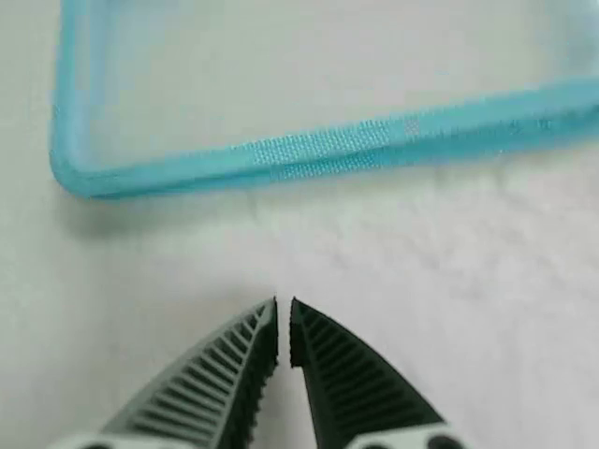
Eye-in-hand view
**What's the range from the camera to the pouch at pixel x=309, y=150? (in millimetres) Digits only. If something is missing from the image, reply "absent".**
162

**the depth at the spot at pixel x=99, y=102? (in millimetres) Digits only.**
191

